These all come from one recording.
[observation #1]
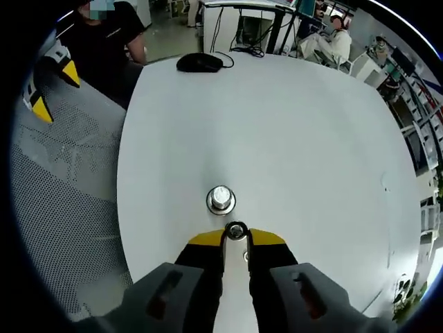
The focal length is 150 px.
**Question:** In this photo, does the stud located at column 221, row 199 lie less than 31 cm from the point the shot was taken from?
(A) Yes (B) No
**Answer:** A

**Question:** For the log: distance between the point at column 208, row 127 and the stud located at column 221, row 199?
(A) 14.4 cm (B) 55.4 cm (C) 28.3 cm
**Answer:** A

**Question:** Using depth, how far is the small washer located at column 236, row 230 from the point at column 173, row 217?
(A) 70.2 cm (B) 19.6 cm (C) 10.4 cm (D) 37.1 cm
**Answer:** C

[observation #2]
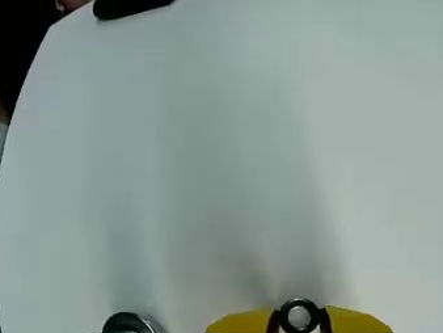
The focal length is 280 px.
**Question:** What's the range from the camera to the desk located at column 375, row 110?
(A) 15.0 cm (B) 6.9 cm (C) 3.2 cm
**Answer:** A

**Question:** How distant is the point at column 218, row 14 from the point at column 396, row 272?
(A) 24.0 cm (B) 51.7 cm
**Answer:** A

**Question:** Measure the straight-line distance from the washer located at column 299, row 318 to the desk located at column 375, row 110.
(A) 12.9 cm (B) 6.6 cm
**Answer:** A

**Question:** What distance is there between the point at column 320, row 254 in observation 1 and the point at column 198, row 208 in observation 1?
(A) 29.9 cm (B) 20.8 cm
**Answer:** B

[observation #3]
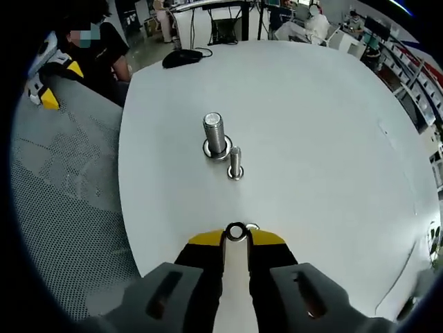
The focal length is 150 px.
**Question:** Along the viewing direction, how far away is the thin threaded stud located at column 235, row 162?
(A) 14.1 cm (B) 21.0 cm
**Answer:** A

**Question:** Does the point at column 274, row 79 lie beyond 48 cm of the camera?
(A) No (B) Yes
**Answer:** A

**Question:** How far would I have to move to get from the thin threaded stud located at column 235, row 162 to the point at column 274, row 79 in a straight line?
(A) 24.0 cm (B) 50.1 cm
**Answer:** A

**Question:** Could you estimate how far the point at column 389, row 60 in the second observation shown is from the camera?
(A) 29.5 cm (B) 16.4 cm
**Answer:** B

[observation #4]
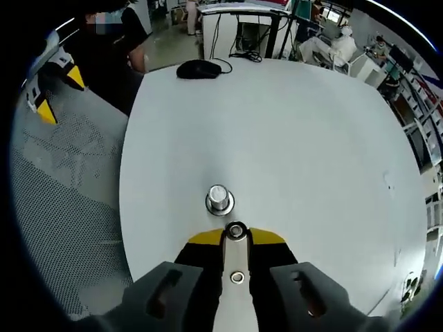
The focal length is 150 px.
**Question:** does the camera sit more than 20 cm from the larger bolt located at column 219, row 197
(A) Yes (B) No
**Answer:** B

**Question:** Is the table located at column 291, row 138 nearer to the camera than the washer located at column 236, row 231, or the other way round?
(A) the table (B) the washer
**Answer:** B

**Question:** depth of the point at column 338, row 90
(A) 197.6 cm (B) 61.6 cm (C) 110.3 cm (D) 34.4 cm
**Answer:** D

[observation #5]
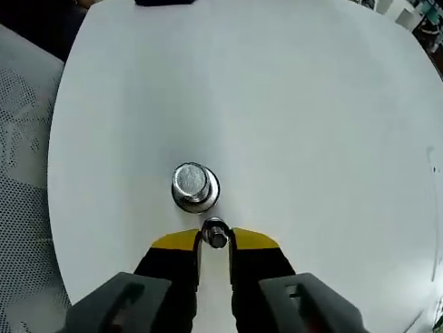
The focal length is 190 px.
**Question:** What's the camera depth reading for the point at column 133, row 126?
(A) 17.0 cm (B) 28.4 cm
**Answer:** A

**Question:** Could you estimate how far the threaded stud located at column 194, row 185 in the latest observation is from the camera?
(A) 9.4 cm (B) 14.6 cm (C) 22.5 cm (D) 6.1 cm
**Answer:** A

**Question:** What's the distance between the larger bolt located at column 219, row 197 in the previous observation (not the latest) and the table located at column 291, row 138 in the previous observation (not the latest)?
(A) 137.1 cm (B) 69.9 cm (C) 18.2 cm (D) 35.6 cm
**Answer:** C

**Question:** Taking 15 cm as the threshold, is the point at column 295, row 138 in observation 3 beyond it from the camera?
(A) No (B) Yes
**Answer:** B

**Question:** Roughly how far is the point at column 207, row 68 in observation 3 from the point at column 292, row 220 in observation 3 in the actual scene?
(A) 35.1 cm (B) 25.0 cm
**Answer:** A

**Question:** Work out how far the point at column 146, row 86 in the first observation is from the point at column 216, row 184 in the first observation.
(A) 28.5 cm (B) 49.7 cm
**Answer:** A

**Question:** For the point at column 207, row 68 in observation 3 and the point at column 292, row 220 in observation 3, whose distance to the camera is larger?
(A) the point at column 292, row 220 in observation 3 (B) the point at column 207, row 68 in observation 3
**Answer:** B

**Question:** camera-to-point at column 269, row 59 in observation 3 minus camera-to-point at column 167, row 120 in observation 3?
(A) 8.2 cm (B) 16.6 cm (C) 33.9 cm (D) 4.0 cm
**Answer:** A

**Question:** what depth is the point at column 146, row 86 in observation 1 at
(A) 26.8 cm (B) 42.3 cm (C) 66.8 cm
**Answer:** A

